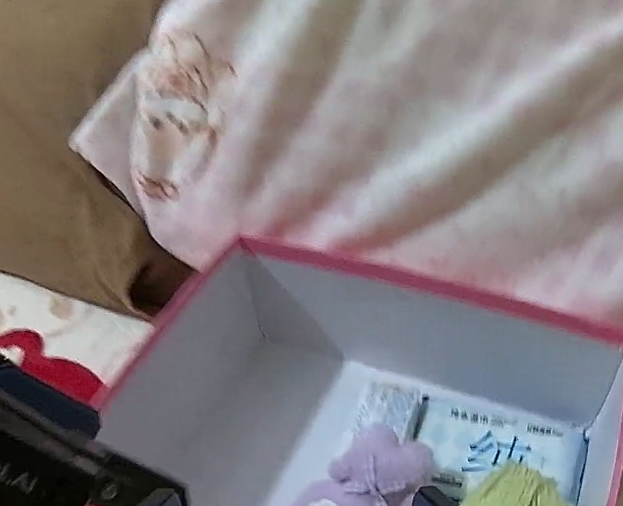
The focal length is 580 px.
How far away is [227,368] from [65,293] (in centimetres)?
21.3

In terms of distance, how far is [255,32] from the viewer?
1.347ft

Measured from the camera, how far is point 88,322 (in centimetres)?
53.0

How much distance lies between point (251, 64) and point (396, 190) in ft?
0.46

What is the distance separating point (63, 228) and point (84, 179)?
52 mm

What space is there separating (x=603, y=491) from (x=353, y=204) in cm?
25.4

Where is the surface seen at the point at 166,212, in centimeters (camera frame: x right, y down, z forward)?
(-12.1, -3.6, 48.6)

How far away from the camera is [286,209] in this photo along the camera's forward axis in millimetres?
445

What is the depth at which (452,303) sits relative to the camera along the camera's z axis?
14.91 inches

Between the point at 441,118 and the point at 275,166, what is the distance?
12.7cm

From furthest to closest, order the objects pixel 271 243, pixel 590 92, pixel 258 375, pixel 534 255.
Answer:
pixel 258 375
pixel 271 243
pixel 534 255
pixel 590 92

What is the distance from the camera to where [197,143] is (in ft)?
1.49

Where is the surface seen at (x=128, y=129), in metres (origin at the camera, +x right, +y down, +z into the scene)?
(-0.157, -0.112, 0.494)

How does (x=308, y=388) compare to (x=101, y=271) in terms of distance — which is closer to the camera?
(x=308, y=388)

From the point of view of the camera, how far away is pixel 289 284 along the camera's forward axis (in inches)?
17.16

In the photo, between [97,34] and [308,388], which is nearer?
[308,388]

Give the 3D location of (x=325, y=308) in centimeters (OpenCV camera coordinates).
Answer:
(1.0, 4.1, 43.7)

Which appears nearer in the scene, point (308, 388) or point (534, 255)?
point (534, 255)

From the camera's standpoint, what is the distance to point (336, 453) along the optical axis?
0.40m

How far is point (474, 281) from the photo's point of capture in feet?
1.32

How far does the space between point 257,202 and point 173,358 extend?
0.14 metres

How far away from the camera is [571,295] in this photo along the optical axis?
362mm

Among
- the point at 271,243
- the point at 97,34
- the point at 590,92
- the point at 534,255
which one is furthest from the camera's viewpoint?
the point at 97,34
